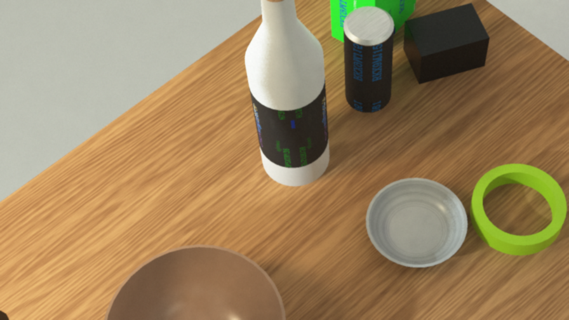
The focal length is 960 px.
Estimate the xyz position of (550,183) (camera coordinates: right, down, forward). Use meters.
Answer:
(0.282, 0.025, 1.017)

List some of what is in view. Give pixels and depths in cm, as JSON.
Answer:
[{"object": "can", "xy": [368, 58], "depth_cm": 101.5}, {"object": "bowl", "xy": [416, 222], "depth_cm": 102.7}, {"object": "block", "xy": [445, 43], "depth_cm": 108.3}]

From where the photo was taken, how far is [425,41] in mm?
1087

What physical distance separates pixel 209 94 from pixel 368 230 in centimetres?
26.8

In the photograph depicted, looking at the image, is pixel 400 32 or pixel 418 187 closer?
pixel 418 187

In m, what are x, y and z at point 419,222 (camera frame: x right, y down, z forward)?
(0.144, 0.067, 1.027)

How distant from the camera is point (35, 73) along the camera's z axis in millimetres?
2255

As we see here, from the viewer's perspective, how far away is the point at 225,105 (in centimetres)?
112.8

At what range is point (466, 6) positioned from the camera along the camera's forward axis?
43.66 inches

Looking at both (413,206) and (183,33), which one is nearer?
(413,206)

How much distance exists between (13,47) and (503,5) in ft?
3.84

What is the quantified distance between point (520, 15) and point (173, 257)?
1.50 metres

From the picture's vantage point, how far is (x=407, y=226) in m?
1.02

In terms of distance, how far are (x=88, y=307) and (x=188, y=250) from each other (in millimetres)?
135

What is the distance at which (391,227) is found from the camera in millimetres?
1026

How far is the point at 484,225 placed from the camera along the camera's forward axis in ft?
3.27

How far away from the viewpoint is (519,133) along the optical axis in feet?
3.54

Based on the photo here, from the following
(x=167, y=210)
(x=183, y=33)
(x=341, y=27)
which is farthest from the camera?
(x=183, y=33)
